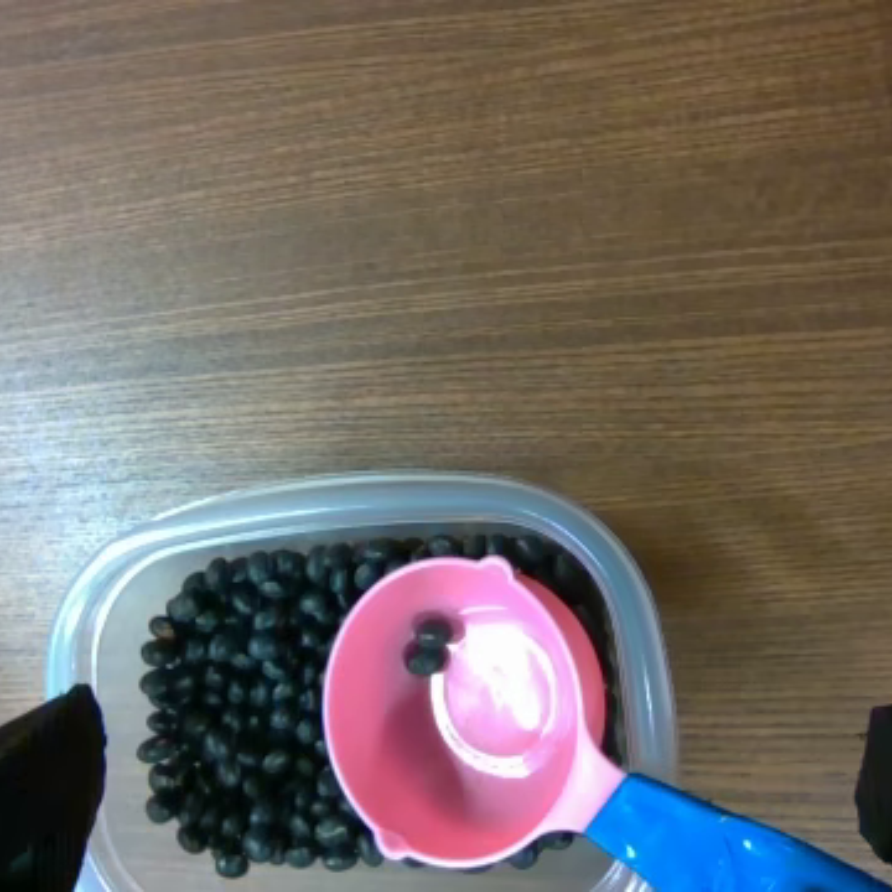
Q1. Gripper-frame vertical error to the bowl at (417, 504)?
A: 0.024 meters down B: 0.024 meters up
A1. A: 0.024 meters down

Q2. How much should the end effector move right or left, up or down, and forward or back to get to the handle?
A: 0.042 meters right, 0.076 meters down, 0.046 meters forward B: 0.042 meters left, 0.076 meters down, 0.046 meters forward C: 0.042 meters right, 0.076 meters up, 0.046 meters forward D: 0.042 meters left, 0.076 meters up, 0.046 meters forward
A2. A: 0.042 meters right, 0.076 meters down, 0.046 meters forward

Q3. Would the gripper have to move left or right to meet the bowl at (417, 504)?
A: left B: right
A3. A: left

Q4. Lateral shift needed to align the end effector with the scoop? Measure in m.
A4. 0.007 meters left

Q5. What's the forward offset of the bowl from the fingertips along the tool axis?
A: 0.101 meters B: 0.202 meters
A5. A: 0.101 meters

